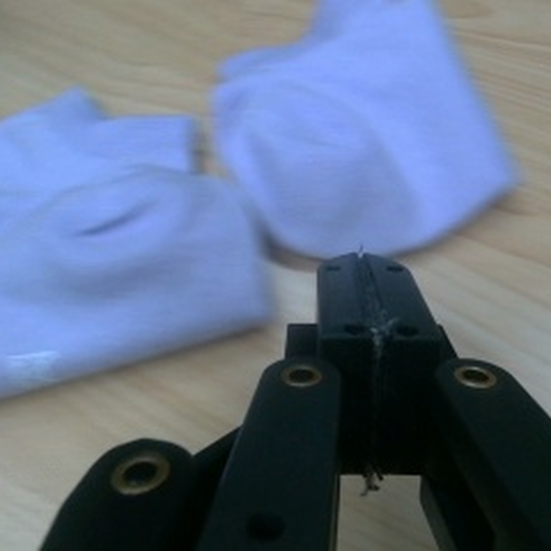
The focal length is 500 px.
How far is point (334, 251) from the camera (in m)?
0.152
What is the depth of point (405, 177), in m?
0.155
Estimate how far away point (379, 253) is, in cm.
15.4
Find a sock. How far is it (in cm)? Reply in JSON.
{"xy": [361, 148], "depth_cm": 15.2}
